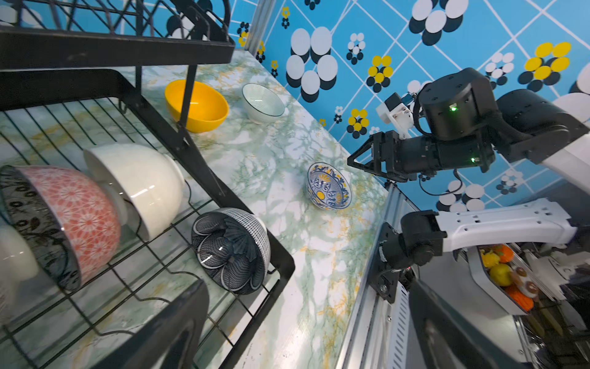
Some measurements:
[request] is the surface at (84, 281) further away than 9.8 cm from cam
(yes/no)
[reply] Yes.
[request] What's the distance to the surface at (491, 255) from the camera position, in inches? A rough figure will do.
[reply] Roughly 27 in.
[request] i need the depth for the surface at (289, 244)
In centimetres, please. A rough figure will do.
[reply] I'd estimate 40 cm.
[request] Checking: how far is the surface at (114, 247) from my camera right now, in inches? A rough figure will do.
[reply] Estimated at 8 in.
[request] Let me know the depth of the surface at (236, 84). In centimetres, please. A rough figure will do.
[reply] Maybe 61 cm.
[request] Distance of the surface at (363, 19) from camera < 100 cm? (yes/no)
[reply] Yes.
